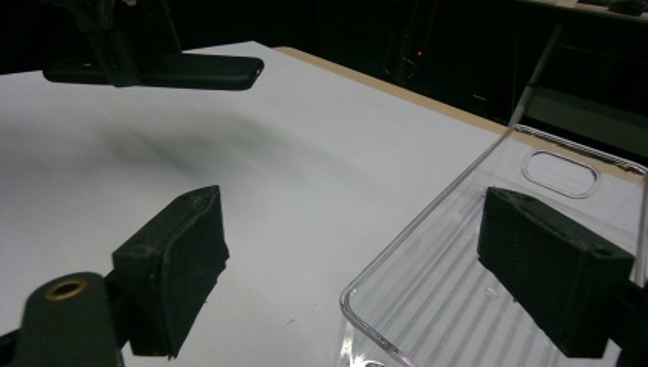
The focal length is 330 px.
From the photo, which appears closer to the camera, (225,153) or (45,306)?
(45,306)

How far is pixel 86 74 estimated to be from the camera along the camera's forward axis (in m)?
0.251

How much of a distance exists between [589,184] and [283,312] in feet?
0.949

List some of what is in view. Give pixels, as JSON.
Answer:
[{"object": "clear packaging tray", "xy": [476, 306]}]

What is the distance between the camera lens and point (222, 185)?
30.2 centimetres

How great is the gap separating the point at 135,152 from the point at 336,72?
1.369 feet

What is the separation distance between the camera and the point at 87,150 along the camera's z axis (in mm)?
327

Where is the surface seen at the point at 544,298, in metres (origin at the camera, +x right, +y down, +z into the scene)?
(0.050, 0.026, 0.074)

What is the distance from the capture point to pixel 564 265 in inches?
2.70

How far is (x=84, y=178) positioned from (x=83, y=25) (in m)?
0.137

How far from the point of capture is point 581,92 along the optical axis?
4.739 ft

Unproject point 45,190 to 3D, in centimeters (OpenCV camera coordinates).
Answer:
(-23.2, 0.6, 27.5)

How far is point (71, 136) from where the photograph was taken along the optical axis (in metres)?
0.342

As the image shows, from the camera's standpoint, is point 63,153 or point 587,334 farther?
point 63,153

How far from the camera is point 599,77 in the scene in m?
1.391

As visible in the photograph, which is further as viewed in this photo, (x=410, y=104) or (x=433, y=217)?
(x=410, y=104)

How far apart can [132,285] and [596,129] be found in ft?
5.963

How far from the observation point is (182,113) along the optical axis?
407 millimetres
